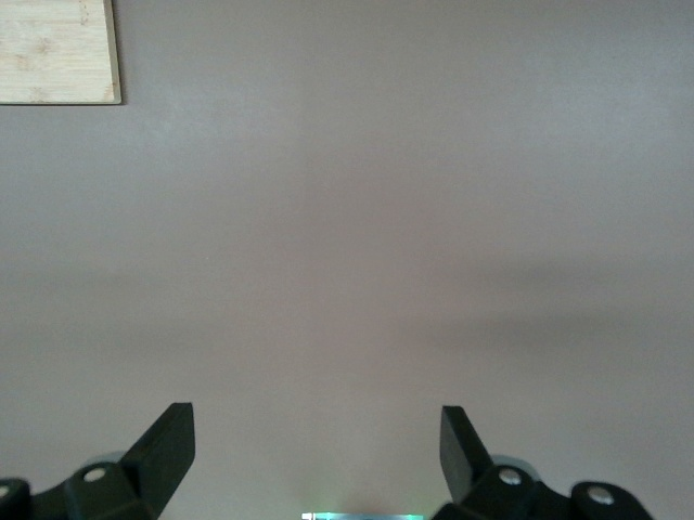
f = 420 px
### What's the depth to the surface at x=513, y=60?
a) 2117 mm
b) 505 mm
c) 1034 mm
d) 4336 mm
b

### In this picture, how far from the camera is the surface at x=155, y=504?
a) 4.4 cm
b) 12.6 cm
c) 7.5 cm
b

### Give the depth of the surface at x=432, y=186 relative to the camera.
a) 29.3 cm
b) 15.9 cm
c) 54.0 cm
c

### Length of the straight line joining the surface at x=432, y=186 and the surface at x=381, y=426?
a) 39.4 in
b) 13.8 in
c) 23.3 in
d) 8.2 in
b

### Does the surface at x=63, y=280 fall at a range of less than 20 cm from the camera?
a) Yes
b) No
b

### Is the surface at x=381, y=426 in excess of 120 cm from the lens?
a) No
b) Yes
a

